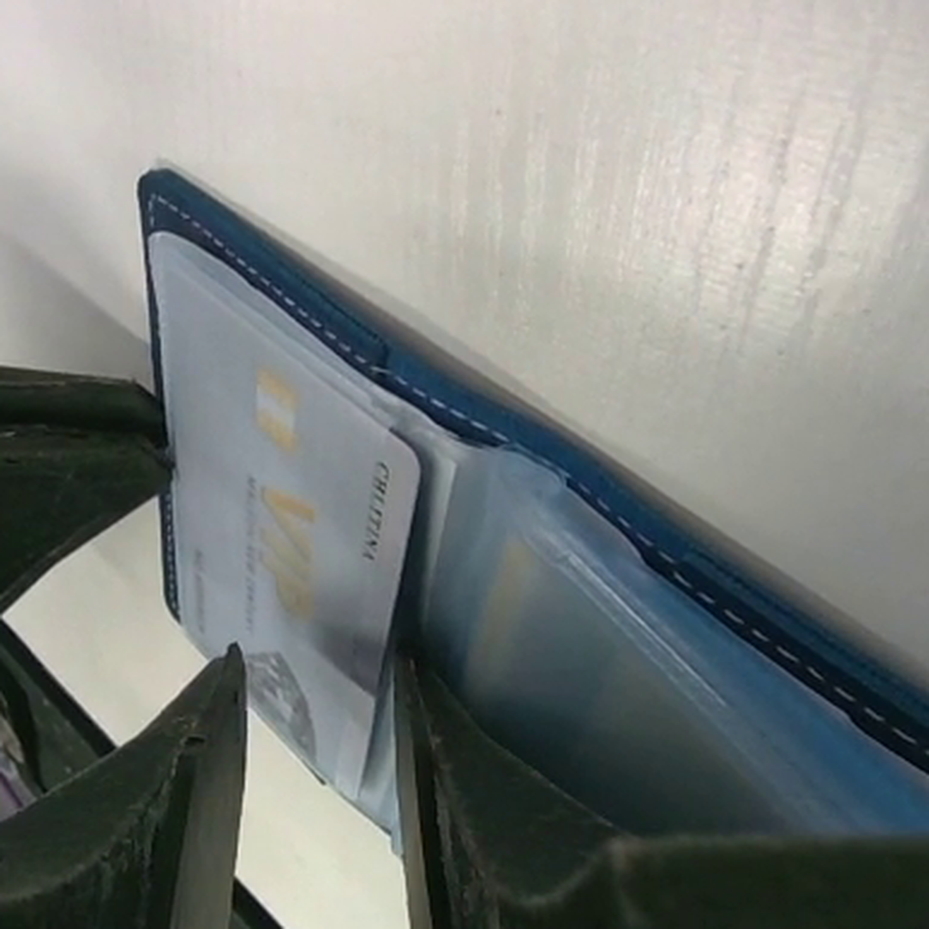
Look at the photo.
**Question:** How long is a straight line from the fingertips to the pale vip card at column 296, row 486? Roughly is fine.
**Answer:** 3 cm.

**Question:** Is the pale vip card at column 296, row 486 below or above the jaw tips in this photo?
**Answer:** Above.

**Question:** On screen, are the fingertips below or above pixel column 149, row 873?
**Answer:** Above.

